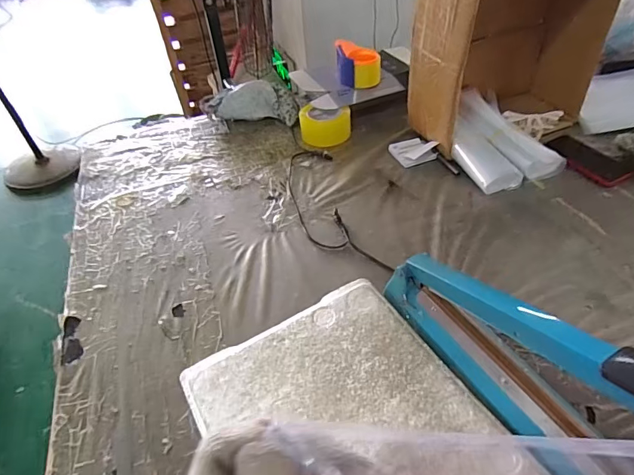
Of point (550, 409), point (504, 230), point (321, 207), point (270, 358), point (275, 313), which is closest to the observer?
point (550, 409)

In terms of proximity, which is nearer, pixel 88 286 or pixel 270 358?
pixel 270 358

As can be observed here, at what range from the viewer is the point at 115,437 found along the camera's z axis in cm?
54.9

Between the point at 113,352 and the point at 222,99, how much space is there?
2.278 feet

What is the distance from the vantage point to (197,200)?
88.9 centimetres

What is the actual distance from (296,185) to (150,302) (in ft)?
1.21

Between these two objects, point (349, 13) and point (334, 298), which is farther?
point (349, 13)

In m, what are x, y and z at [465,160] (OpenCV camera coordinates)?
(0.298, -0.154, 0.866)

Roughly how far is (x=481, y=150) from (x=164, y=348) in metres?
0.69

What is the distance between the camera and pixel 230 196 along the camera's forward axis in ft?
2.93

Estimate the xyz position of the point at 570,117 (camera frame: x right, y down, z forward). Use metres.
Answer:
(0.589, -0.280, 1.001)

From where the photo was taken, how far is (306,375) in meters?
0.53

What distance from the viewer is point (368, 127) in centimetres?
106.5

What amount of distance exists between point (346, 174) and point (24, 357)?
1354 millimetres

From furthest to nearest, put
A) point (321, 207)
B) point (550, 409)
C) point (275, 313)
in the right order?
point (321, 207) > point (275, 313) > point (550, 409)

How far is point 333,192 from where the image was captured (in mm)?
880

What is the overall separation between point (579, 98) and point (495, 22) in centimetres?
25.6

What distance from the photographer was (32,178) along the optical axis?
224.5cm

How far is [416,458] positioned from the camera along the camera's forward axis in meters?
0.45

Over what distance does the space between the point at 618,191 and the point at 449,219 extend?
0.34 metres

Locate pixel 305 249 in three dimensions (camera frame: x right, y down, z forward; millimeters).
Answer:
(-21, 21, 765)

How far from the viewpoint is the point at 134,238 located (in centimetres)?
82.2
